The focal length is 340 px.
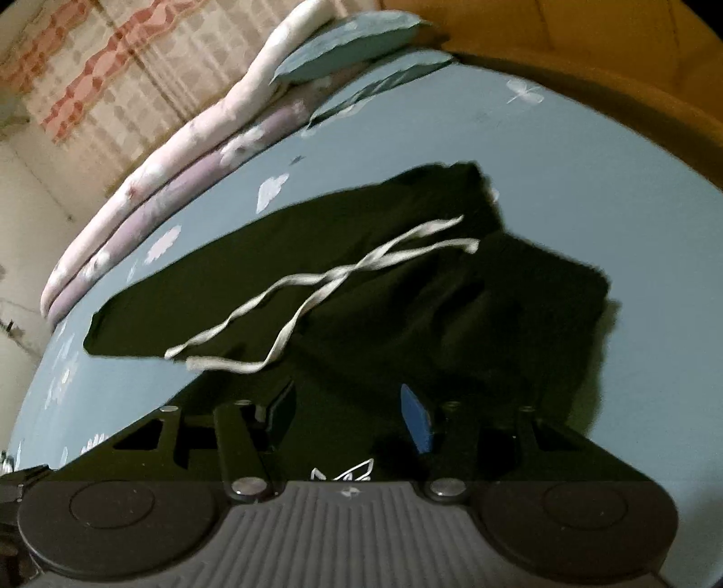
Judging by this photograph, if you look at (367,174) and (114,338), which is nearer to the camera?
(367,174)

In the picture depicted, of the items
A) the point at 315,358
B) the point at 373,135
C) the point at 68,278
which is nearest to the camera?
the point at 315,358

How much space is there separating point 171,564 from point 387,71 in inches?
37.46

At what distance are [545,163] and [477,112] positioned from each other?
205mm

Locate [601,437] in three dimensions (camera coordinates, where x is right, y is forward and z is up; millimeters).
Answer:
(136, 136, -70)

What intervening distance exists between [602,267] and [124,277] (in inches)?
41.80

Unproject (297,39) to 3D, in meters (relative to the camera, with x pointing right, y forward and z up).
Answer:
(-0.142, 0.643, 0.693)

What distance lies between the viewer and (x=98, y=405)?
0.443 meters

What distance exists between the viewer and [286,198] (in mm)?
517

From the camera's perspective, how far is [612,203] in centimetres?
21.4

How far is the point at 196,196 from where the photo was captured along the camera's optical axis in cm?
92.5

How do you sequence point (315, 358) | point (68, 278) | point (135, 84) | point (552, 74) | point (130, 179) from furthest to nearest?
1. point (135, 84)
2. point (68, 278)
3. point (130, 179)
4. point (552, 74)
5. point (315, 358)

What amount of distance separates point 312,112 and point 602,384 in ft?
3.052

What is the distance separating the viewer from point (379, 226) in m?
0.317

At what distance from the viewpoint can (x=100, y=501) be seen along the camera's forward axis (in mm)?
39

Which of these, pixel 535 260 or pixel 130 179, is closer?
pixel 535 260

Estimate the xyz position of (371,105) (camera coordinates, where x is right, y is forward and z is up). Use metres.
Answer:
(0.044, 0.679, 0.477)

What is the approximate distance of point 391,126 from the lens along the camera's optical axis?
52.3 centimetres

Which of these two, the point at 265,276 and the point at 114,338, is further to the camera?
the point at 114,338

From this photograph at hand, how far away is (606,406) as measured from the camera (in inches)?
5.67

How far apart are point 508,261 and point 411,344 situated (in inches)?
3.34

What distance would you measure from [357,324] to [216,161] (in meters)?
0.872

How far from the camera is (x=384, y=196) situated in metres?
0.356
